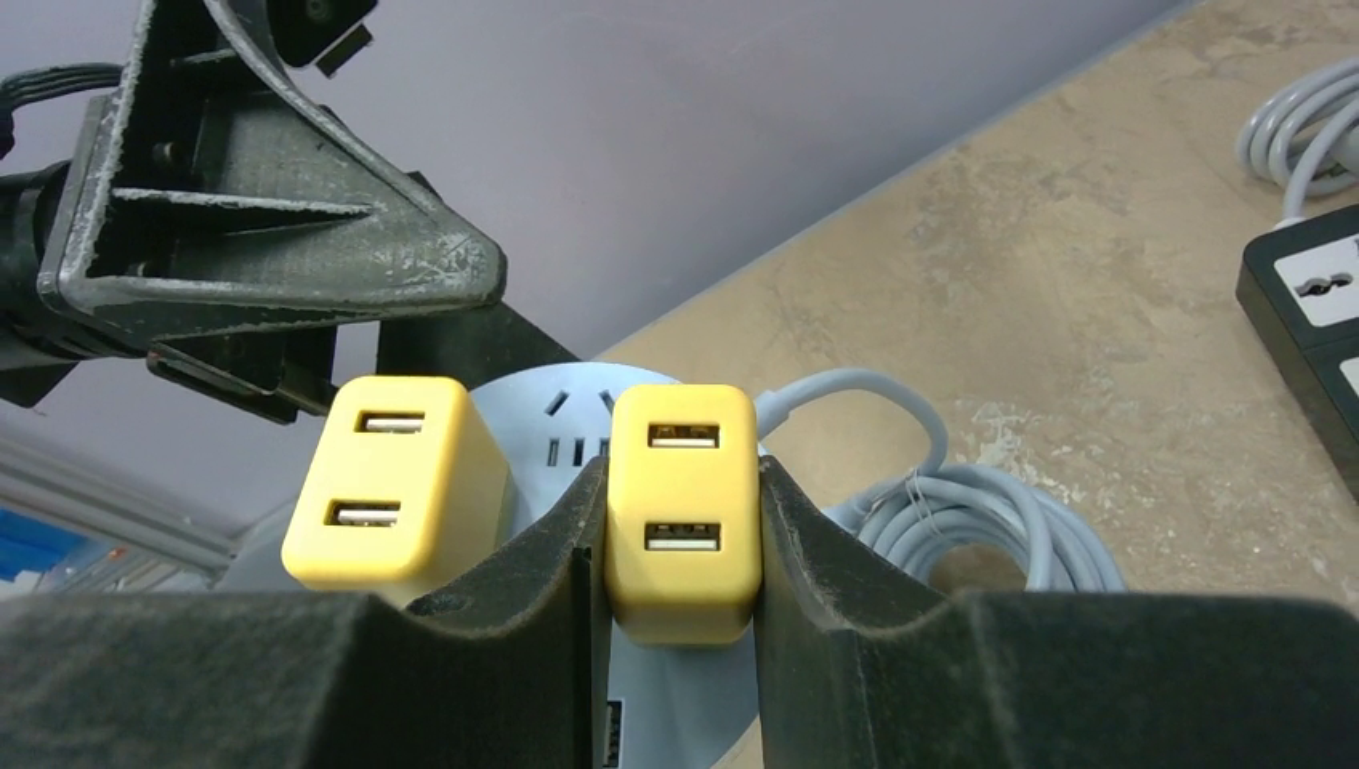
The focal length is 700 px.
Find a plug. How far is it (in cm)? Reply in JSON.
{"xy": [407, 489], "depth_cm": 12.0}
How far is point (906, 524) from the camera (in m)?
0.288
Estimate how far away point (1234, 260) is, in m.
0.332
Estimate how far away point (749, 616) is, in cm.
11.2
